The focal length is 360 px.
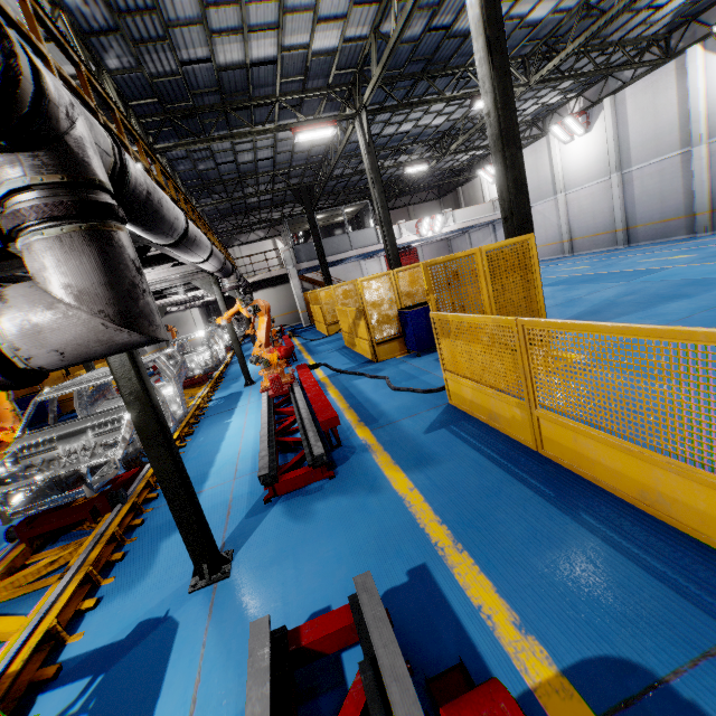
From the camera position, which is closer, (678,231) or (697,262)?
(697,262)

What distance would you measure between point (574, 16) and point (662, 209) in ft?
36.0

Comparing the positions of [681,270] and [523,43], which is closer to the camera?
[681,270]

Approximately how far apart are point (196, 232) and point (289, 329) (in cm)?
2131

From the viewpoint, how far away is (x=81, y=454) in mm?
5191

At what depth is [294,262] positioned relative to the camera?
25.5 metres

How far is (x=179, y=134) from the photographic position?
13.7 metres

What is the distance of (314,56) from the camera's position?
11156 mm

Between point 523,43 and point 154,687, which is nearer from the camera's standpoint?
point 154,687

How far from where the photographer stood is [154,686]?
8.05ft

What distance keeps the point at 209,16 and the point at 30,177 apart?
34.2ft

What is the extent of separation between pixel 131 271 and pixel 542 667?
10.3 feet

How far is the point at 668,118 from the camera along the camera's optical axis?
17.1 meters

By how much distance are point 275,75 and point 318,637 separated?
14.6 meters

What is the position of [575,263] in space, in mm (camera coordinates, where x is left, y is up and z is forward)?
(-11881, 5162, 19547)

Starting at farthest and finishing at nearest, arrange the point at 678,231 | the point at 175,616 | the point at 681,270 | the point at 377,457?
the point at 678,231, the point at 681,270, the point at 377,457, the point at 175,616

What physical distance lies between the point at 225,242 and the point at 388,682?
121ft

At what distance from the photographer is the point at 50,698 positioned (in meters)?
2.57

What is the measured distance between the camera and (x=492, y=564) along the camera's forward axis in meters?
2.69

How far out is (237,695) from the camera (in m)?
2.26

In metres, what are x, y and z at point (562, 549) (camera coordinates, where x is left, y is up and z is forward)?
(-1.51, -1.42, 2.66)

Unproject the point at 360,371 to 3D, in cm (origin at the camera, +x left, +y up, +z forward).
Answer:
(-7, -36, 913)

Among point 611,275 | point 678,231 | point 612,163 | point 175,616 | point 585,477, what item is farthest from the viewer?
point 612,163
